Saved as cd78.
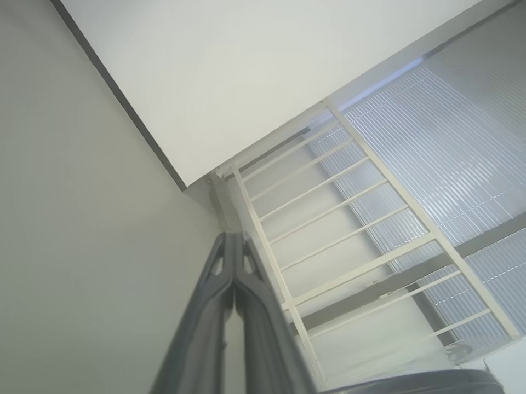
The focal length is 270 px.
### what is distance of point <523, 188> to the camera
~127 centimeters

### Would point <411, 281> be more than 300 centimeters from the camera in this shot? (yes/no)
No

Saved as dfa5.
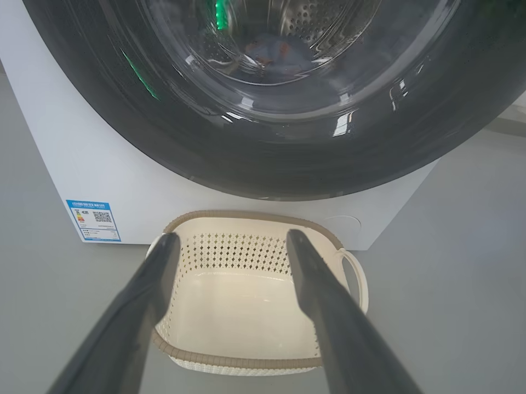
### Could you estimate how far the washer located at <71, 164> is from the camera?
~35 centimeters

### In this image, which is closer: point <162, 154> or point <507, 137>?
Point <162, 154>

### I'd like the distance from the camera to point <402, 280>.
~58 centimeters

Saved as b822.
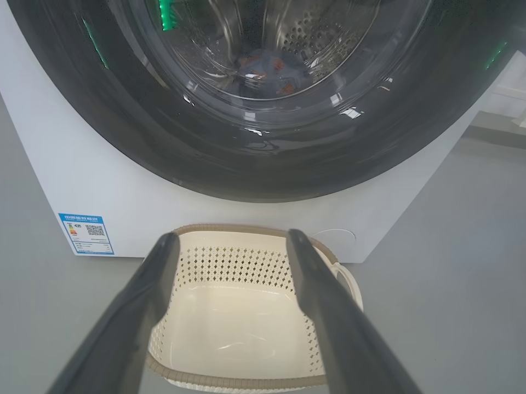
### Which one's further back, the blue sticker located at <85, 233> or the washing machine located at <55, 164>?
The blue sticker

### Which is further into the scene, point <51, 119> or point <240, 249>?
Point <240, 249>

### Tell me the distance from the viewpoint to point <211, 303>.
~48 centimeters

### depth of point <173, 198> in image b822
~40 centimeters

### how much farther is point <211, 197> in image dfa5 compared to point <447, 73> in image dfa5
~13 centimeters

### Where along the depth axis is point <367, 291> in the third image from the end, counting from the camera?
~127 centimeters

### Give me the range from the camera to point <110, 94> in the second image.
~27 centimeters

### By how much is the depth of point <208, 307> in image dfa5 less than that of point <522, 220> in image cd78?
76 centimeters

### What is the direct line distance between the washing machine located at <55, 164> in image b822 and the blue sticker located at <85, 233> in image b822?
~15 centimeters

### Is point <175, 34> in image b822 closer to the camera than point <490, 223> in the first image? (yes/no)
Yes

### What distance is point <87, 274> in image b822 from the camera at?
~47 centimeters

